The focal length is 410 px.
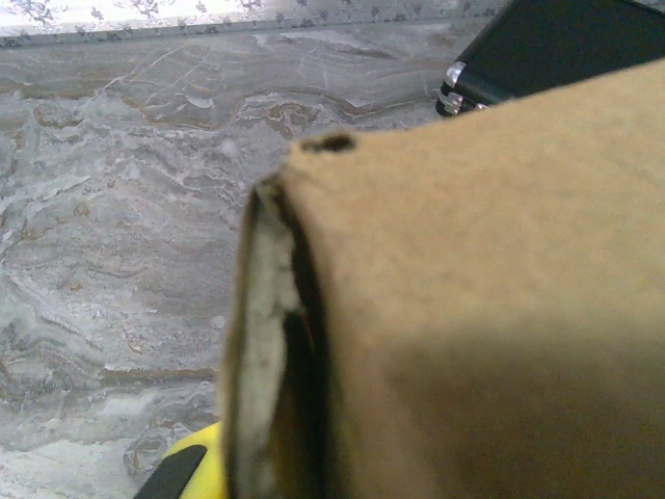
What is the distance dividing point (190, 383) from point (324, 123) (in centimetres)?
26.6

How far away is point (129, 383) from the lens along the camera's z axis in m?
0.29

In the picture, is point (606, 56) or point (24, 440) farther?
point (606, 56)

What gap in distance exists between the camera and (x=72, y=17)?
0.46 m

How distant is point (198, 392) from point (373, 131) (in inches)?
11.01

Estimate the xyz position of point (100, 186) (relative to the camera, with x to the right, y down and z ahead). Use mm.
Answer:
(-216, -58, 367)

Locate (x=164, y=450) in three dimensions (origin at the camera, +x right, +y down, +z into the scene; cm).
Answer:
(-11.6, 13.5, 27.1)

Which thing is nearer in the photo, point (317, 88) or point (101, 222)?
point (101, 222)

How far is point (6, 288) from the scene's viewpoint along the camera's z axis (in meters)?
0.32

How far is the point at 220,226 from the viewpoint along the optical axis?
1.150 feet

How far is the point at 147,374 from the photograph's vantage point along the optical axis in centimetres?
29.4

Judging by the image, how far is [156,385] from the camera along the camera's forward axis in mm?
291

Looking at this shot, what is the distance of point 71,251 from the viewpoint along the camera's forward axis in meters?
0.34

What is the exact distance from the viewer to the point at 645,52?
36.2cm

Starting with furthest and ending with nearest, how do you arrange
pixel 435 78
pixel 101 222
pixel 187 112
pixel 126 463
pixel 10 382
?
1. pixel 435 78
2. pixel 187 112
3. pixel 101 222
4. pixel 10 382
5. pixel 126 463

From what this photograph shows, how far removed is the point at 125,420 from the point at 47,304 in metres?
0.12

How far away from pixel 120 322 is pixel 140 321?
1.6cm
